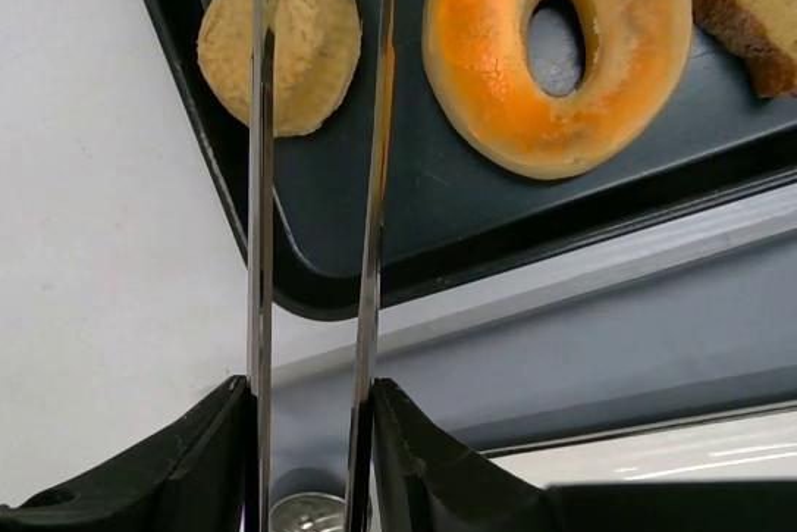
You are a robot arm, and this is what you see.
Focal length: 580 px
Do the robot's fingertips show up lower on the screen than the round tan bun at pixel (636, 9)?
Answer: yes
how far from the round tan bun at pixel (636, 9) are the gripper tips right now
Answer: 154 millimetres
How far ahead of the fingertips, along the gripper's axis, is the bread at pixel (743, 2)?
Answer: 110 millimetres
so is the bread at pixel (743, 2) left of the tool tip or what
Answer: no
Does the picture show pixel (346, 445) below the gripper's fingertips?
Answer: yes
